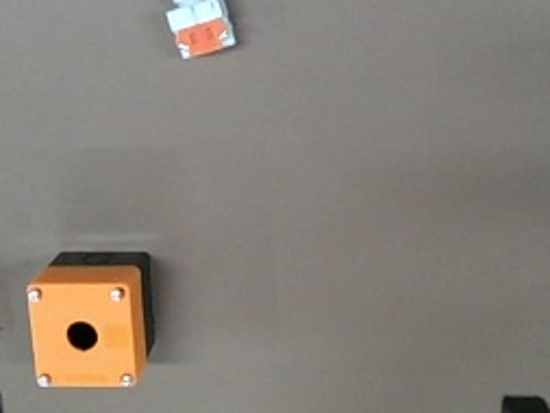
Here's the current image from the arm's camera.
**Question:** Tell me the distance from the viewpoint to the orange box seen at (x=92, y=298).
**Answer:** 57.4 cm

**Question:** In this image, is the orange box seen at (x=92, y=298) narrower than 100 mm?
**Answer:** yes

